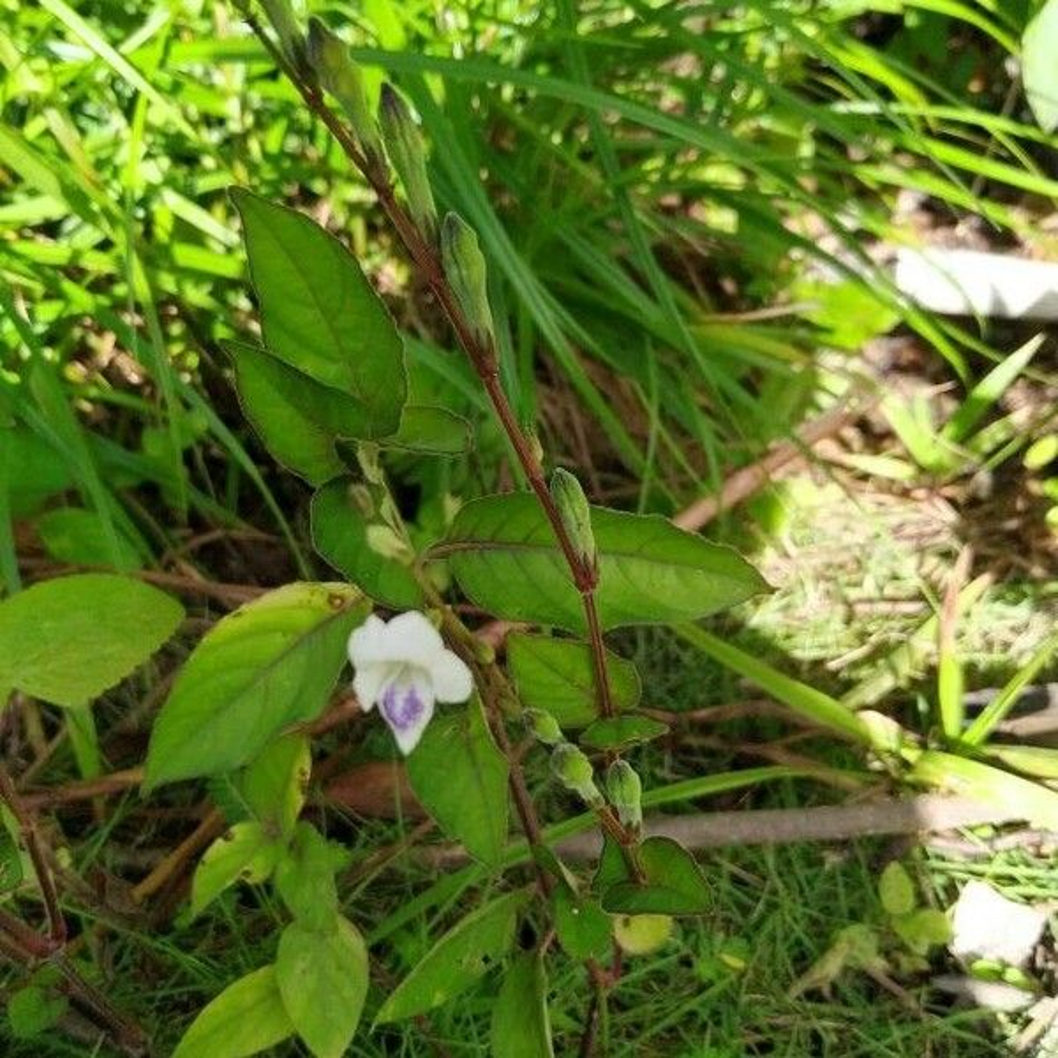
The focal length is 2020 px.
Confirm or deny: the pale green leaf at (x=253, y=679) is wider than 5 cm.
No.
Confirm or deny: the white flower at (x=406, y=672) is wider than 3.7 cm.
No.
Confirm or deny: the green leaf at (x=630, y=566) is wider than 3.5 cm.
No.
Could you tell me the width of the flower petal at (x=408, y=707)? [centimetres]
0.9
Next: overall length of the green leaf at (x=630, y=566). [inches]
2.2
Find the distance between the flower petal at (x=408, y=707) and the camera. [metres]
0.328
